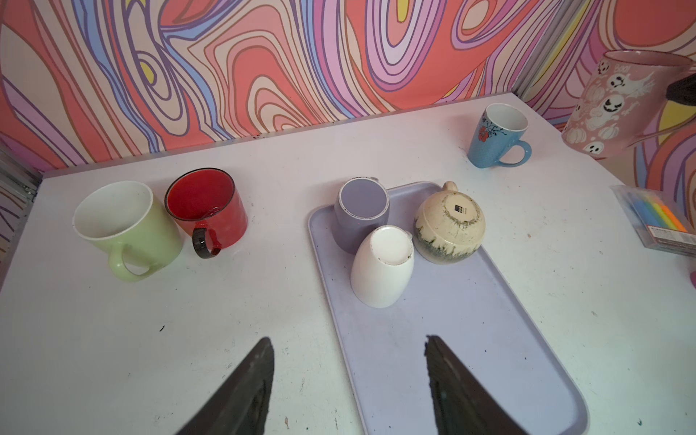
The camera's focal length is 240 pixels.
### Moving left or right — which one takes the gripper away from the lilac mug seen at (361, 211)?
Left

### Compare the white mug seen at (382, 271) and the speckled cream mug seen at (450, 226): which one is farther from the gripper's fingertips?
The speckled cream mug

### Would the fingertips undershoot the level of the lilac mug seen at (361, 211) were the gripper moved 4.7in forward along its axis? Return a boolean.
True

